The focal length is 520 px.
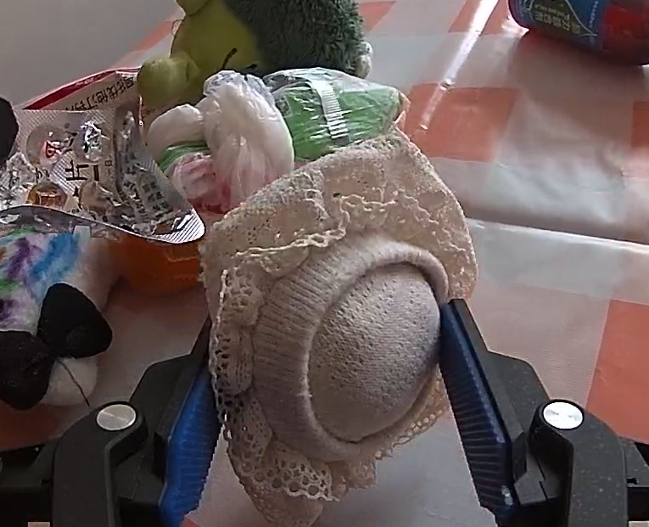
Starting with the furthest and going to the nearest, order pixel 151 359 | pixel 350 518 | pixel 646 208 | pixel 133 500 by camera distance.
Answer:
pixel 151 359, pixel 646 208, pixel 350 518, pixel 133 500

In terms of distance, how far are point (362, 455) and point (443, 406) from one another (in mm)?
27

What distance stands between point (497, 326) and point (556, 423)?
0.274 feet

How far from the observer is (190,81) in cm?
22.3

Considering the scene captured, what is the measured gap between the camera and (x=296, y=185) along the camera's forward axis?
98mm

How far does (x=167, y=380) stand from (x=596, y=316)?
124 mm

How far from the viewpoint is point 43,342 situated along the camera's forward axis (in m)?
0.167

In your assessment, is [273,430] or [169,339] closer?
[273,430]

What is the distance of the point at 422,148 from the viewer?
22.2 centimetres

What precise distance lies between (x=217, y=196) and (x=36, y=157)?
6.3 cm

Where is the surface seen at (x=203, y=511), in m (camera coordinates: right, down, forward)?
(-0.037, 0.077, 0.145)

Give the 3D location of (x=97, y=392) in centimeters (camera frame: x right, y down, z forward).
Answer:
(-8.8, 5.3, 18.7)

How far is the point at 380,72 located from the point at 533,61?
0.279 feet

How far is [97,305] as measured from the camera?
20.2 centimetres

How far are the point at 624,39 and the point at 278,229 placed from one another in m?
0.200

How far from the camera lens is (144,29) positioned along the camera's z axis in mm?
653

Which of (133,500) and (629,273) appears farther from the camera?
(629,273)

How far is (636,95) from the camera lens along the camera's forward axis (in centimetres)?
19.9

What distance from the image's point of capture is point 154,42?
436 millimetres

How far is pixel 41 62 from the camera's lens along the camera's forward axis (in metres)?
0.546

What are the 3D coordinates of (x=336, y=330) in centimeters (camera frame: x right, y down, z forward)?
(0.2, 1.2, 9.6)

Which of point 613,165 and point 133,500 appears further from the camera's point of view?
point 613,165

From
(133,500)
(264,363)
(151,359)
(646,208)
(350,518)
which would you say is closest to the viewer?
(133,500)
